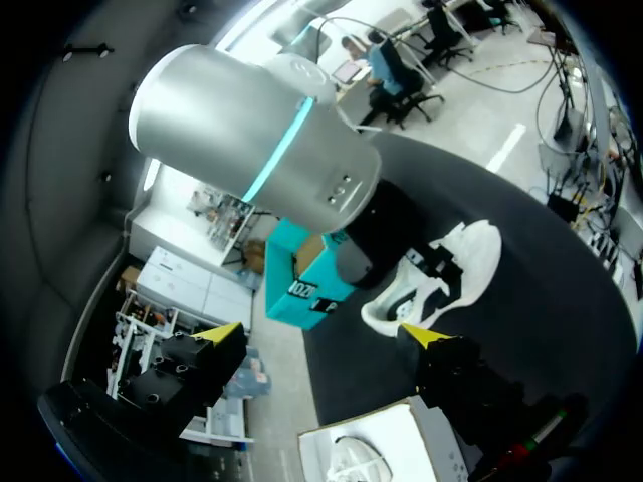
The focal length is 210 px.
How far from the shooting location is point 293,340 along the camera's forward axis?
1993mm

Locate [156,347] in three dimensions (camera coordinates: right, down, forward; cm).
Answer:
(-224.5, 137.6, 197.1)

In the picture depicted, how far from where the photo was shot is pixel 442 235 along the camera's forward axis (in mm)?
412

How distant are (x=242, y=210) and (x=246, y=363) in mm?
2164

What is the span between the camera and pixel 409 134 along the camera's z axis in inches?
75.85

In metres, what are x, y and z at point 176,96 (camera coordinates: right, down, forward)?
(-0.083, -0.085, 0.076)

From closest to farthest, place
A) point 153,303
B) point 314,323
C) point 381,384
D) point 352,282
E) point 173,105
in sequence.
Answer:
point 173,105
point 352,282
point 381,384
point 314,323
point 153,303

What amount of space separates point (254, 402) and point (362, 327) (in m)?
2.457

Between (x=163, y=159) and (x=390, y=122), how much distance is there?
293.7cm

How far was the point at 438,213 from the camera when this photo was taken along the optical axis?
444mm

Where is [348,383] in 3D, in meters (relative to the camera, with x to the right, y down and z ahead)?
(0.062, 0.324, 0.427)

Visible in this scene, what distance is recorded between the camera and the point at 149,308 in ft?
7.005

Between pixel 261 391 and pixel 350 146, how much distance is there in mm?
2476

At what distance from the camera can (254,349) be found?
2.420 metres

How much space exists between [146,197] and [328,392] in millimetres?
4056

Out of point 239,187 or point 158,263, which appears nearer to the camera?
point 239,187

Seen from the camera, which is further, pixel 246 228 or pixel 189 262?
pixel 246 228

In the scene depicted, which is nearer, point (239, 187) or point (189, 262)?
point (239, 187)

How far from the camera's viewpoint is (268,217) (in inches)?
140.72

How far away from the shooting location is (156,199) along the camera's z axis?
9.642 ft

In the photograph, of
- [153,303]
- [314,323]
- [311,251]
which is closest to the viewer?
[314,323]

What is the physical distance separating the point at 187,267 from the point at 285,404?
2471 mm

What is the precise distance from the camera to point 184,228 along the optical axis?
321.6 cm
